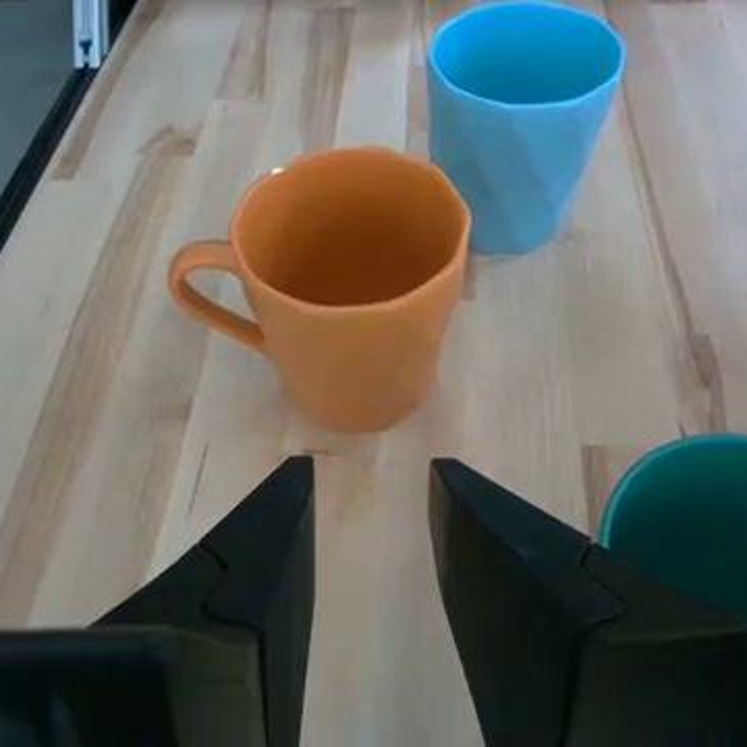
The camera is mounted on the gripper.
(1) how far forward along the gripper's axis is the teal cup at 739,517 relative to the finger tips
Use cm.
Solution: 7.1
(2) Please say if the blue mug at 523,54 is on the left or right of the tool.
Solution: right
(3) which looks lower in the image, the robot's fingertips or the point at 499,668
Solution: the point at 499,668
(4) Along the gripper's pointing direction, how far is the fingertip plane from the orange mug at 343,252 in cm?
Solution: 19.8
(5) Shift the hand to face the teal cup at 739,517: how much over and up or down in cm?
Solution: right: 11.0 and down: 5.2
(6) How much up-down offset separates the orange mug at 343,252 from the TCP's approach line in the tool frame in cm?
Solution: up: 0.2
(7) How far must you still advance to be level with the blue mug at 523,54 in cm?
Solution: 27.1
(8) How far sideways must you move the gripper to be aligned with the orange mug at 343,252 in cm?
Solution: left: 0.3
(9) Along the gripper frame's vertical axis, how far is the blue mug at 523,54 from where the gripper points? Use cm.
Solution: up: 8.7
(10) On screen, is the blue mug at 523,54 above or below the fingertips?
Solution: above
